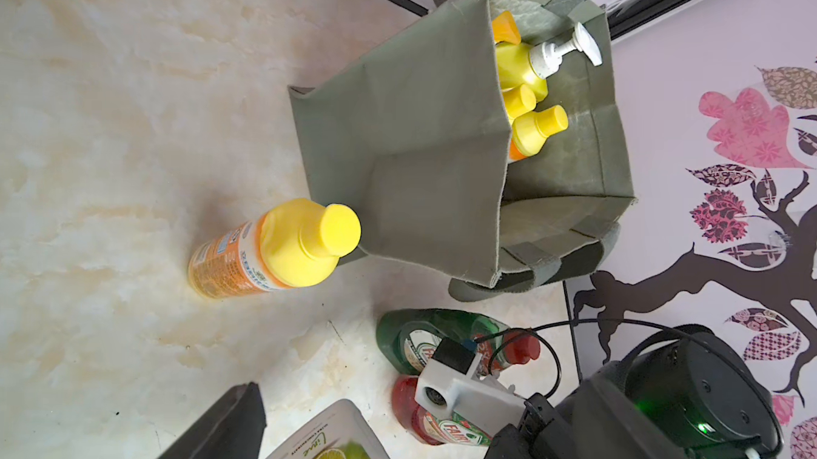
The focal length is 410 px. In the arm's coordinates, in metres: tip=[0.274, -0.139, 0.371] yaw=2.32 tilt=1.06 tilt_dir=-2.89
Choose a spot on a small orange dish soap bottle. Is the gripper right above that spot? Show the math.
Small orange dish soap bottle: pixel (280, 251)
Where the gripper would land: (143, 376)
Error right in the picture ≈ 0.025 m
Error up in the picture ≈ 0.067 m
Picture right, in the arm's axes = (cos(yaw), sin(yaw)) = (cos(2.32), sin(2.32)) = (-0.681, 0.732)
Picture up, in the arm's axes = (-sin(yaw), cos(yaw)) = (-0.732, -0.681)
Move = error right × picture right + error up × picture up = 0.025 × (-0.681, 0.732) + 0.067 × (-0.732, -0.681) = (-0.066, -0.027) m
Target = tip + move = (0.274, -0.139) + (-0.066, -0.027) = (0.208, -0.166) m
Length of the move = √((-0.066)² + (-0.027)²) = 0.071 m
Lined up (within 0.02 m)? 0.071 ≥ 0.02, so no
